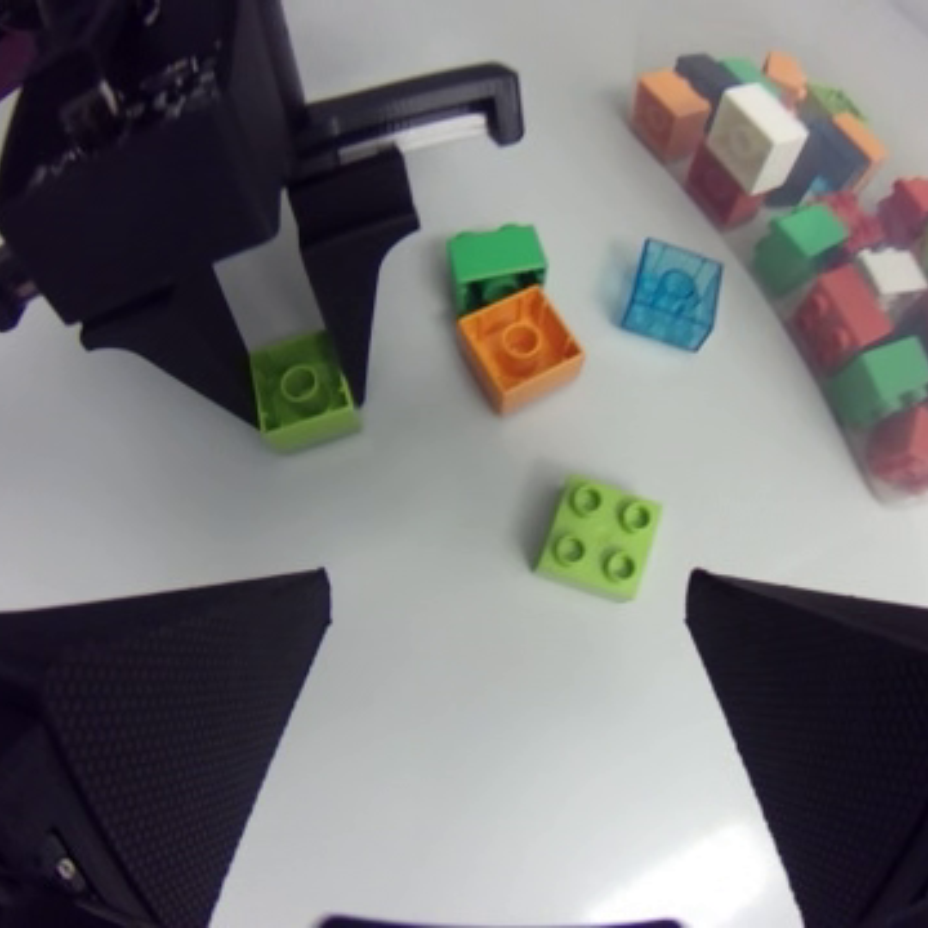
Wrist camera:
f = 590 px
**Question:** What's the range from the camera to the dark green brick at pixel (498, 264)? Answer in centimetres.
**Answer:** Close to 19.1 cm.

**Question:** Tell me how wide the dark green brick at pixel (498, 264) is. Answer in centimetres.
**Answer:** I'd say 3.4 cm.

